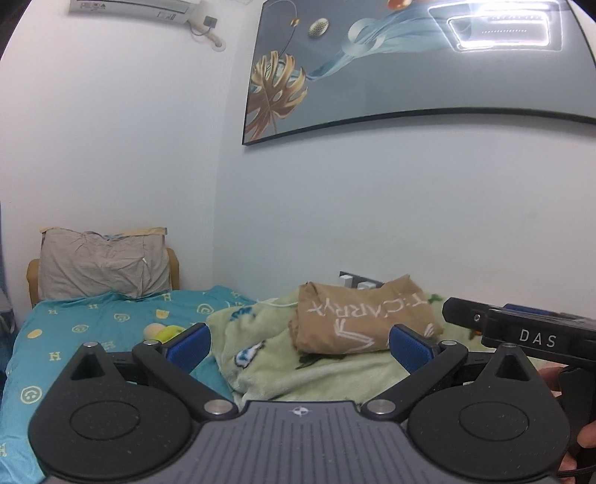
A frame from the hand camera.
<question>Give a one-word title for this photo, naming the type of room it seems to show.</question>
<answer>Bedroom</answer>
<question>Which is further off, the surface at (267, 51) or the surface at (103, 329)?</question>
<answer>The surface at (267, 51).</answer>
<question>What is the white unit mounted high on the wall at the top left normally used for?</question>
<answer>It is an air conditioner, normally used for cooling a room.</answer>
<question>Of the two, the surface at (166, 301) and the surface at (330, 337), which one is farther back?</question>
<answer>The surface at (166, 301).</answer>
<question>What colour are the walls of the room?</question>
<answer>The walls are white.</answer>
